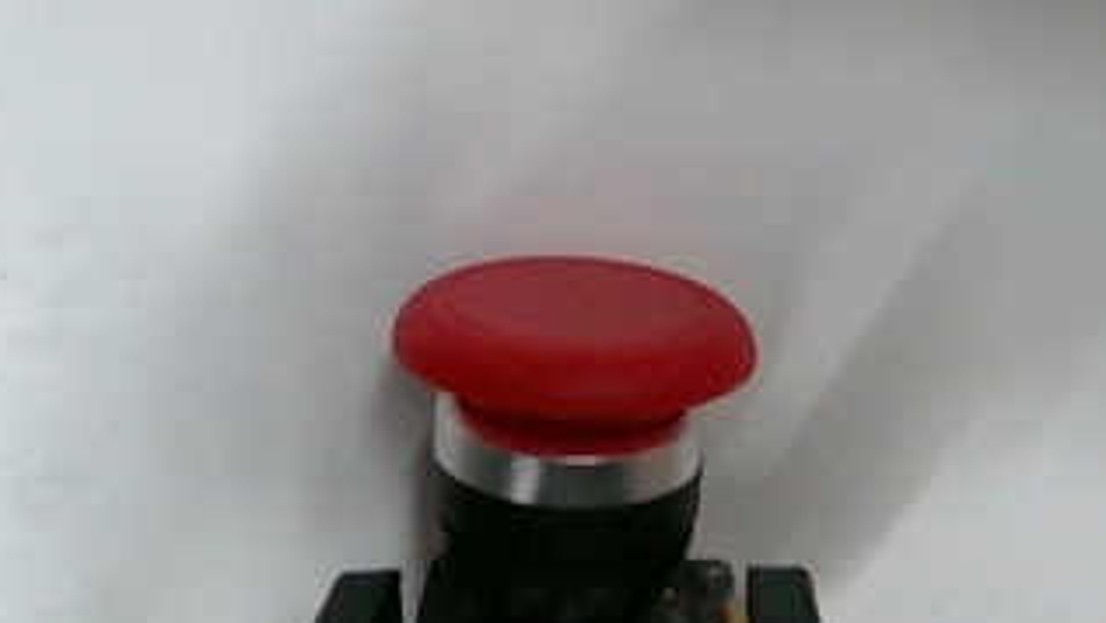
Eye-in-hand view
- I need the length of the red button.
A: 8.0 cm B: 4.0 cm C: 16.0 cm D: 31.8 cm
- B
